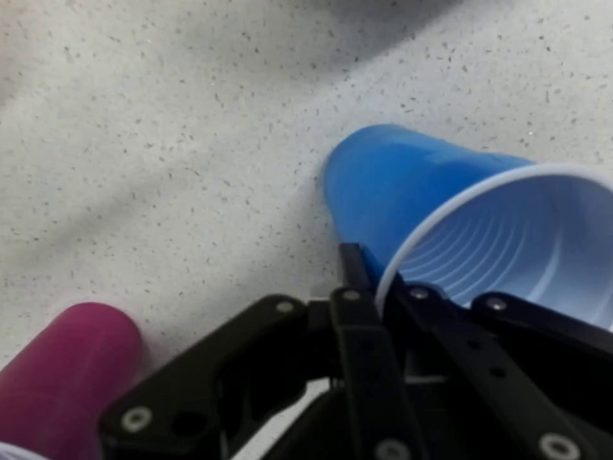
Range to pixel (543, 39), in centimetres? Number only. 23.3
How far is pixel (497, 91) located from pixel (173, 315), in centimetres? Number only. 21.9
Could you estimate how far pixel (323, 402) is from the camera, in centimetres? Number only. 9.2
